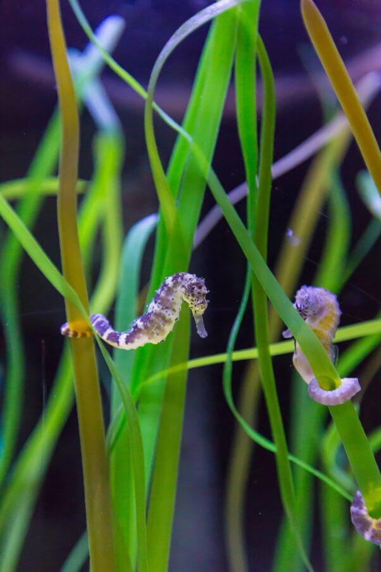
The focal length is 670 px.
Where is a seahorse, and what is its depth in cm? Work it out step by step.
Pixel: (153, 315)
Edges: (63, 334), (207, 291)
Span in the image = √((207 − 63)² + (334 − 291)²) = 150 px
True span ≈ 6.5 cm
Depth = focal length × true span ÷ span in the image = 670 × 6.5 ÷ 150 = 29.0 cm
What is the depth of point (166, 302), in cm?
28.8
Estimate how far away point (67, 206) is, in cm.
27.1
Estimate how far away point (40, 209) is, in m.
0.345
